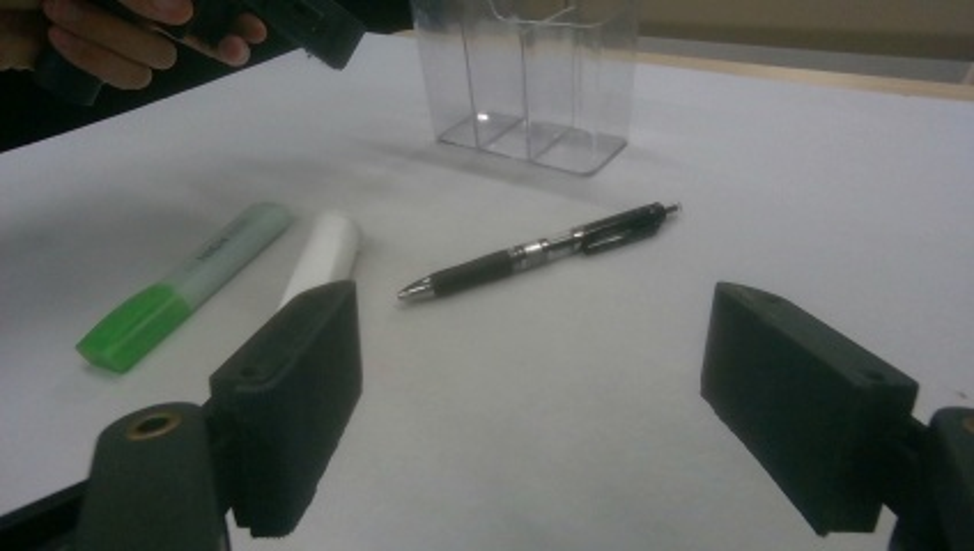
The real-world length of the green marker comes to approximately 11.6 cm.
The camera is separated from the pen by 24.0 cm.
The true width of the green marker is 2.1 cm.
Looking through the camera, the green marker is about 23.7 cm away.
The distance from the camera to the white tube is 22.6 cm.
